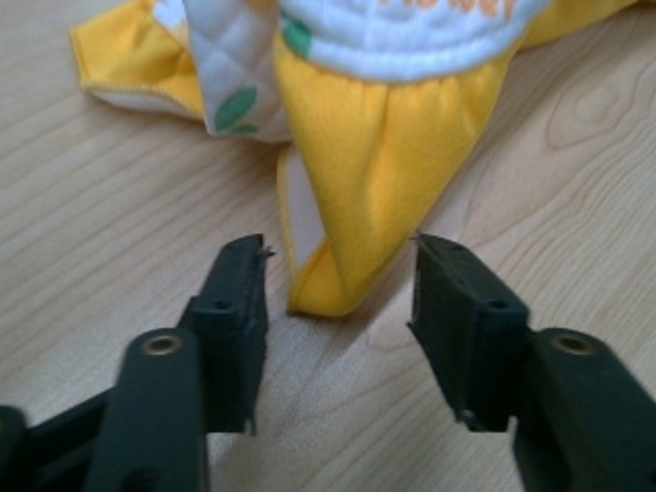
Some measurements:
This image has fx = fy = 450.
Need depth of the spot at column 78, row 152 from the camera.
=> I'd estimate 14.0 cm.
How far into the scene is the spot at column 447, row 130, counting from the camera?
=> Maybe 11.2 cm.
What distance separates the spot at column 271, row 27 from the camera?
=> 10.8 cm, roughly.
Quick one: depth of the spot at column 277, row 435?
=> It's 11.0 cm away.
